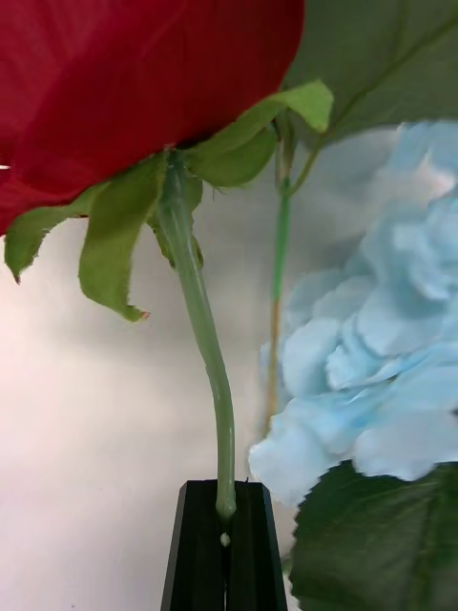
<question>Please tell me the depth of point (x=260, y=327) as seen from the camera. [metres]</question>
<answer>about 0.178 m</answer>
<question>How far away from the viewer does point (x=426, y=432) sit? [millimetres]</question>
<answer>about 131 mm</answer>
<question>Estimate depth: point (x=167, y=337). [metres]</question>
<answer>about 0.169 m</answer>
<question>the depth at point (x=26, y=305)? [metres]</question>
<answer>about 0.156 m</answer>
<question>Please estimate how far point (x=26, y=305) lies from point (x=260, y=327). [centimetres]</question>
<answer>about 10.3 cm</answer>
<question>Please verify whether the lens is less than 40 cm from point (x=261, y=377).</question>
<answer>yes</answer>
